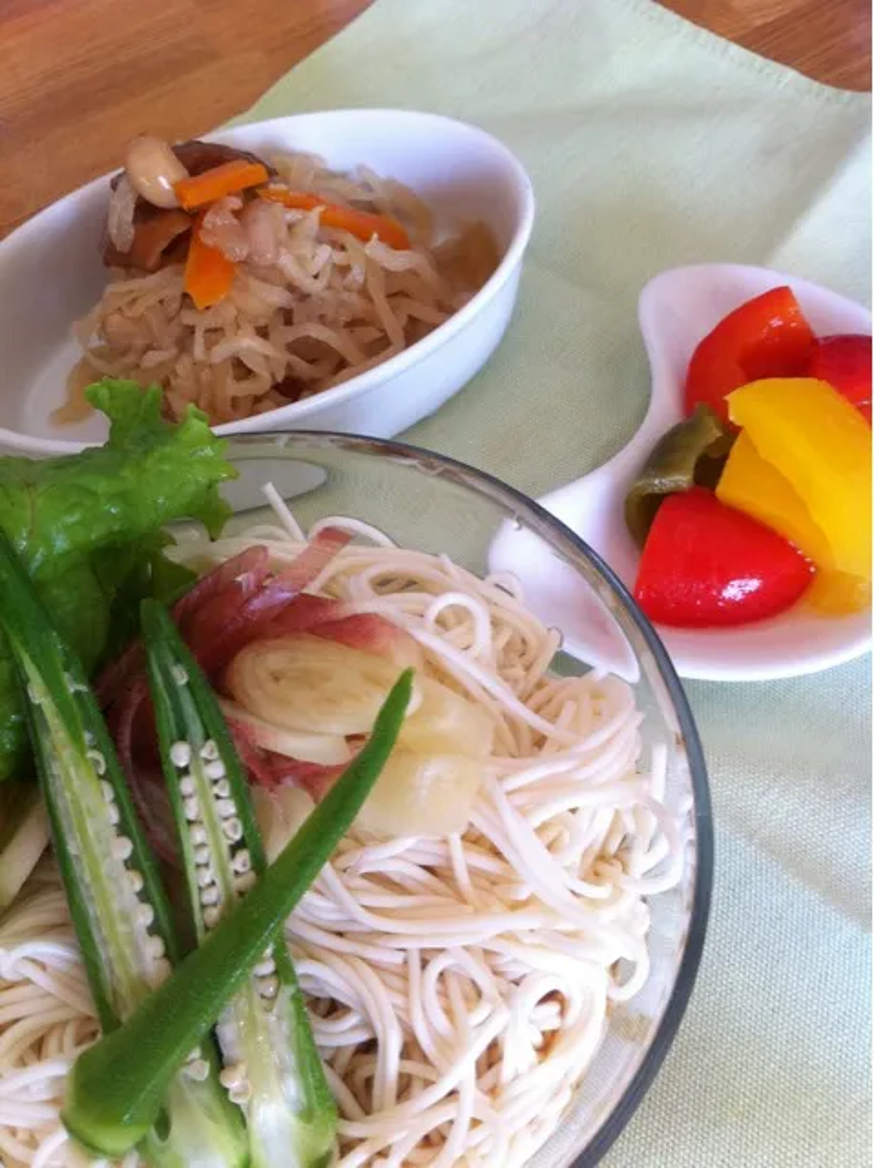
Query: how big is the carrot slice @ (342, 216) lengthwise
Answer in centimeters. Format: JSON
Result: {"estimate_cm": 3.9}
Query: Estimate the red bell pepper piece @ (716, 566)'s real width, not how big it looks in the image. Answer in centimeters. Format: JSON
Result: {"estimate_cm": 2.6}
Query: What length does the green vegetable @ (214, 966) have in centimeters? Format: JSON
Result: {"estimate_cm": 8.7}
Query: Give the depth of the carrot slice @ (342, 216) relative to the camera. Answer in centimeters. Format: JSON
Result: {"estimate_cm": 41.9}
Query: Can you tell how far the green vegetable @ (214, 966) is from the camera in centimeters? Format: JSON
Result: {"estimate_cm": 26.2}
